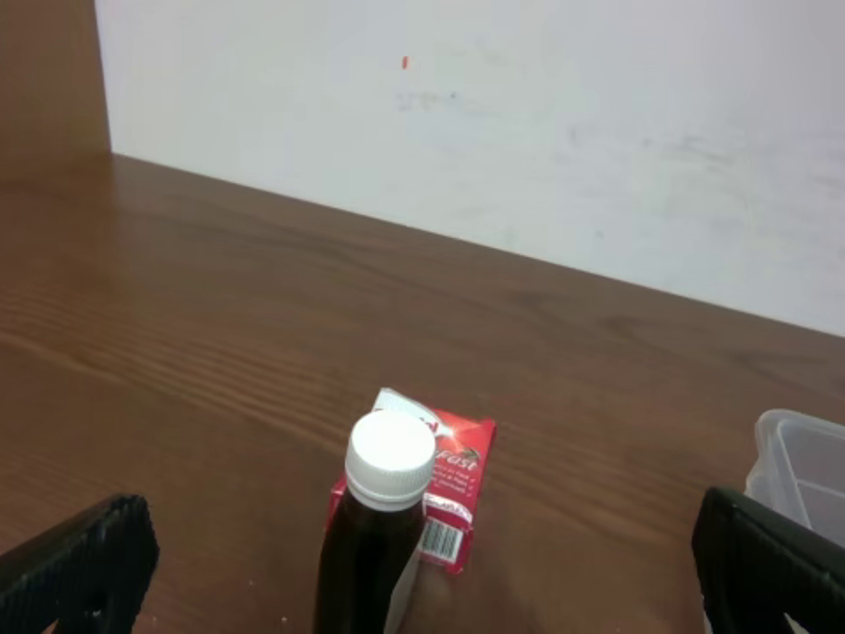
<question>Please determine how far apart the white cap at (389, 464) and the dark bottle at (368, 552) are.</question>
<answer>3.6 cm</answer>
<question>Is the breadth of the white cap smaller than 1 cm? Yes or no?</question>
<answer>no</answer>
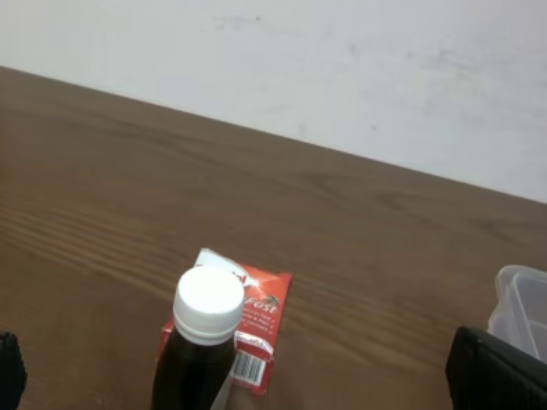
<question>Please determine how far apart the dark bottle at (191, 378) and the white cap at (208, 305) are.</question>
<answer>3.8 cm</answer>
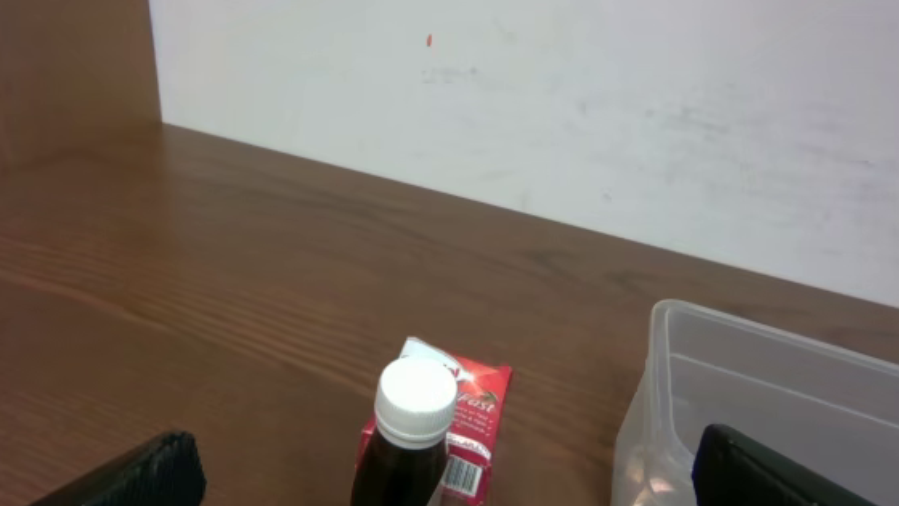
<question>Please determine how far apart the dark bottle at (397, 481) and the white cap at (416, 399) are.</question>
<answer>3.4 cm</answer>
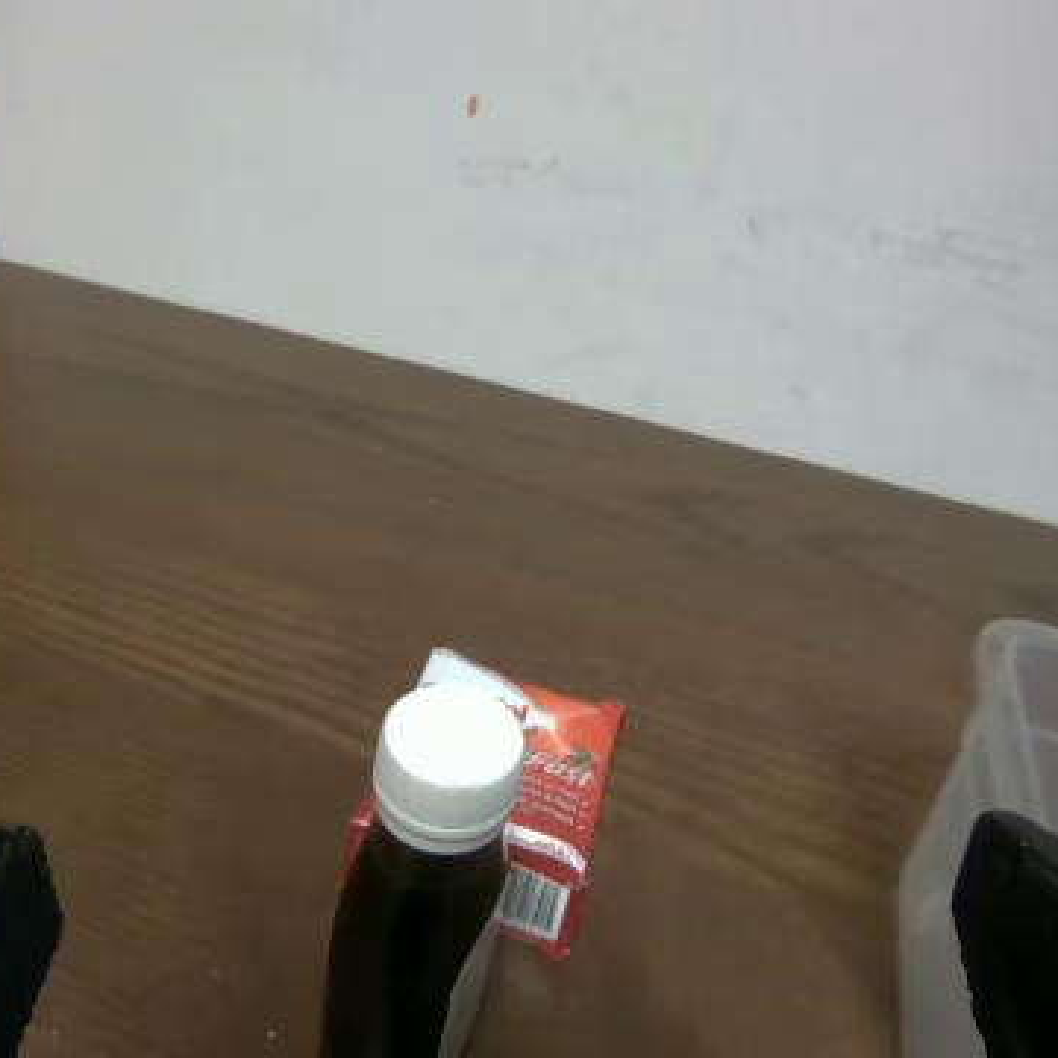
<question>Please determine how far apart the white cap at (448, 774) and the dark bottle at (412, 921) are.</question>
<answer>3.6 cm</answer>
